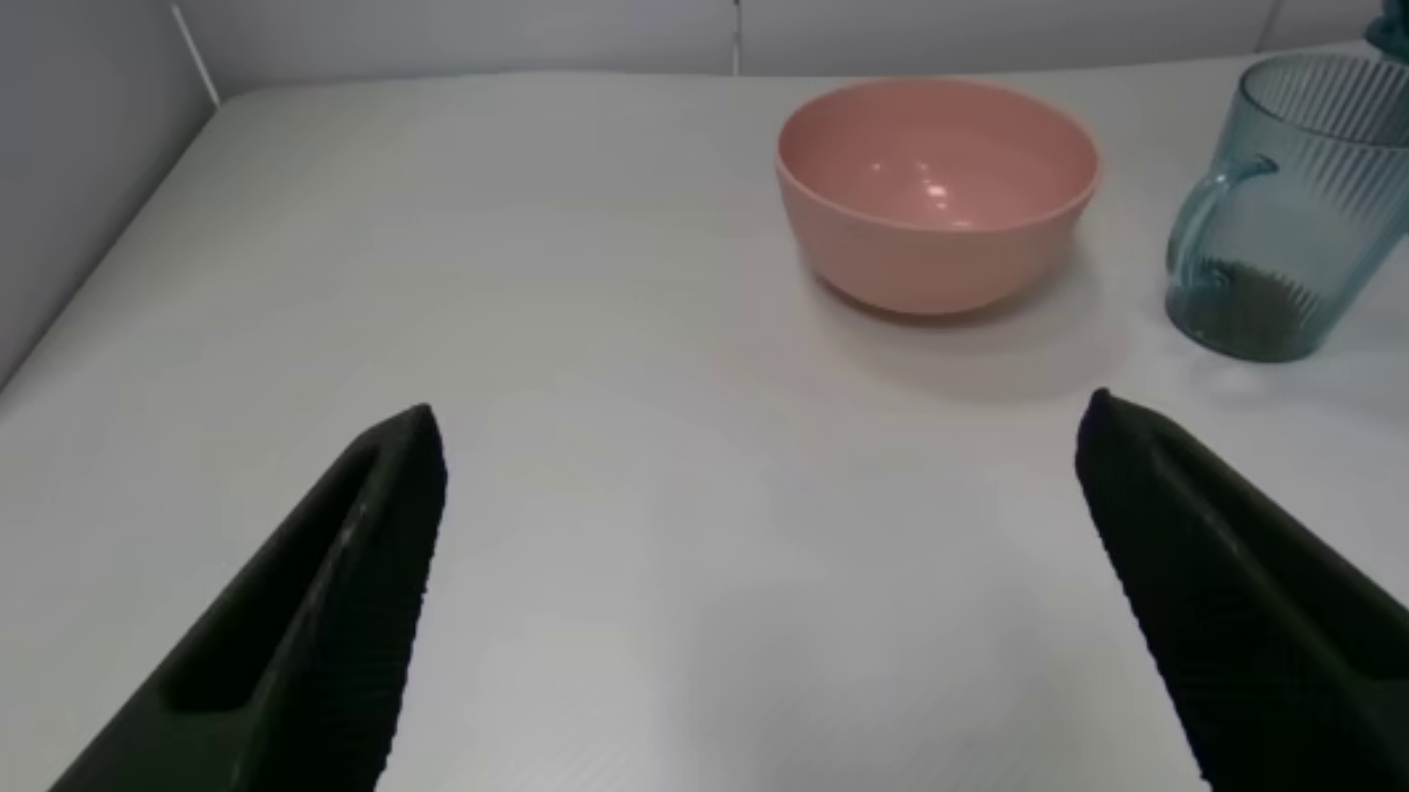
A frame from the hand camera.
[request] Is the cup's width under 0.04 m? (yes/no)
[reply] no
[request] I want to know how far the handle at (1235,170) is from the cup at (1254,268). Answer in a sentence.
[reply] The cup at (1254,268) lies at a distance from the handle at (1235,170) of about 0.05 m.
